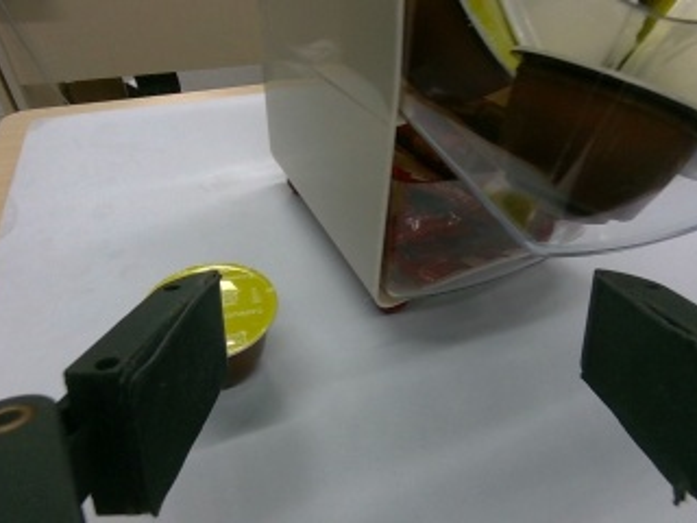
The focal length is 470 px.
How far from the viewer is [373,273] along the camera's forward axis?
0.201 m

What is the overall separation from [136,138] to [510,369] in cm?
33.4

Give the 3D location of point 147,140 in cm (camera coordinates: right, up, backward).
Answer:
(-15.9, 9.6, -38.0)

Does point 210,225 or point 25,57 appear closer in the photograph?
point 210,225

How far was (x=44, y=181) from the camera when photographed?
329 mm

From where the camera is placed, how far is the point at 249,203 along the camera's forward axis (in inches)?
12.19

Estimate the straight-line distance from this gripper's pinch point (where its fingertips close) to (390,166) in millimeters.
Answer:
67

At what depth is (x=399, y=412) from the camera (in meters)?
0.189

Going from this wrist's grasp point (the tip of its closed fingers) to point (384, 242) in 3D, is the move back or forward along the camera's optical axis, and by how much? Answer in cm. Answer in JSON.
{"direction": "forward", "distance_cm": 7.6}

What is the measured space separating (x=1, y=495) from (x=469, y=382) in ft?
0.582

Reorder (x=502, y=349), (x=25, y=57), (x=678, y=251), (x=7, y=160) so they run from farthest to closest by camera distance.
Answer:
(x=25, y=57)
(x=7, y=160)
(x=678, y=251)
(x=502, y=349)

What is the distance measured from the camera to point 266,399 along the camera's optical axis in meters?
0.194

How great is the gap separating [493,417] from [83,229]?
0.819 ft

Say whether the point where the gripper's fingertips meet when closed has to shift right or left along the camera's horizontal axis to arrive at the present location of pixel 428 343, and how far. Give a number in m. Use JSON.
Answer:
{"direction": "right", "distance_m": 0.023}

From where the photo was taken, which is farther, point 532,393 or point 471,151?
point 532,393

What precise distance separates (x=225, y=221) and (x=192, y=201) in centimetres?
3.4

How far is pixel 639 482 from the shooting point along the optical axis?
166 millimetres

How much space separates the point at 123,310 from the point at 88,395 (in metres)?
0.185

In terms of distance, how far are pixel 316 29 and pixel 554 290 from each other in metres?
0.173

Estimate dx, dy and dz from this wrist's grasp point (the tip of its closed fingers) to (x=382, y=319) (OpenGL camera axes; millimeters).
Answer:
(2, -20, -116)

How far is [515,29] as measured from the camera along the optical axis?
13.7cm

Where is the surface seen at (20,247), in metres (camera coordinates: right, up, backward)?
(-0.184, 0.008, -0.272)

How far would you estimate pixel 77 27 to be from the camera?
4.611 ft

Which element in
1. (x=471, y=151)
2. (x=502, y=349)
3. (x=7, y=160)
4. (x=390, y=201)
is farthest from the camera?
(x=7, y=160)

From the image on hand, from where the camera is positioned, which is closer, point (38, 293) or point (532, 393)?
point (532, 393)

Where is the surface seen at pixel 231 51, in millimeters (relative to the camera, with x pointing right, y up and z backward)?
(-384, 696, -1576)

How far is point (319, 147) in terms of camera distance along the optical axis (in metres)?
0.227
